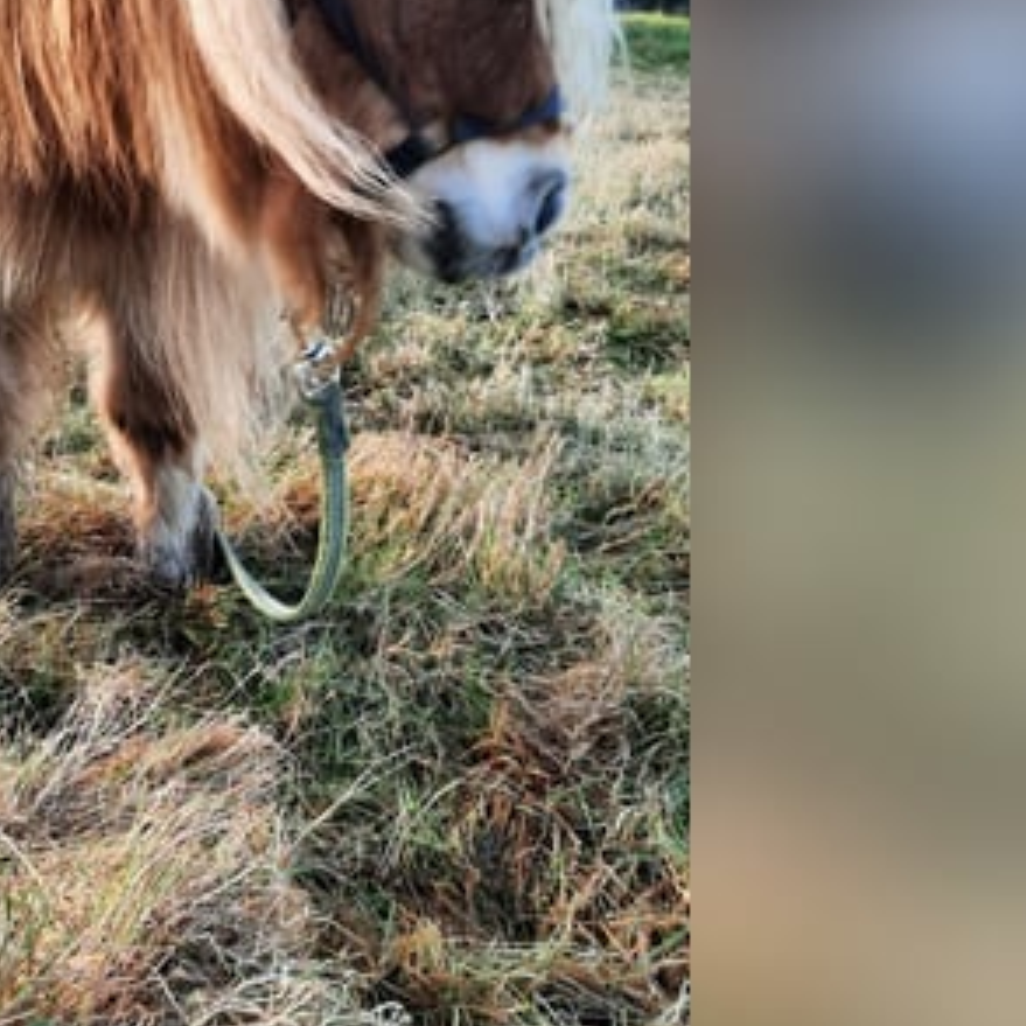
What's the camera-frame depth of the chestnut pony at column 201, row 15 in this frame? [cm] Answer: 161.1 cm.
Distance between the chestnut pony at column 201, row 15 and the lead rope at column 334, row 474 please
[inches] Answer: 17.0 in.
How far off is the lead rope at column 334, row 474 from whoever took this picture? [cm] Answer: 168.5 cm.
